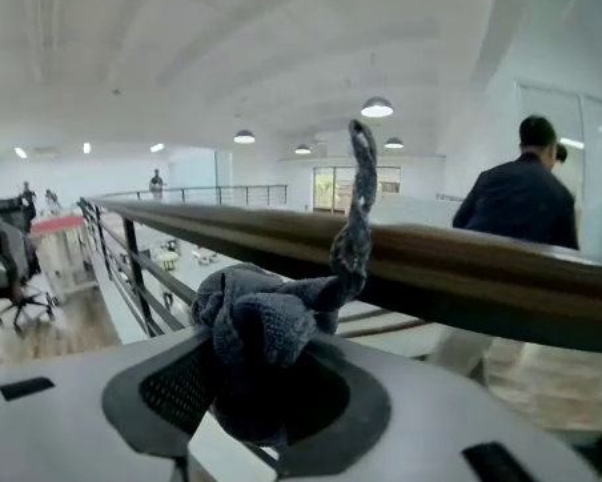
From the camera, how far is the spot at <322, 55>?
The spot at <322, 55> sits about 254.0 cm away.
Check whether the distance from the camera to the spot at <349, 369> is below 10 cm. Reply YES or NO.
YES
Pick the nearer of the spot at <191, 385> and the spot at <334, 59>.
The spot at <191, 385> is nearer.
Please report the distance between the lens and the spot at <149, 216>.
That's 42.4 cm.
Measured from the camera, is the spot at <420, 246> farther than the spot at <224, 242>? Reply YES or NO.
NO
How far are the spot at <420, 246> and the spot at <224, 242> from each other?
Roughly 24.2 cm.
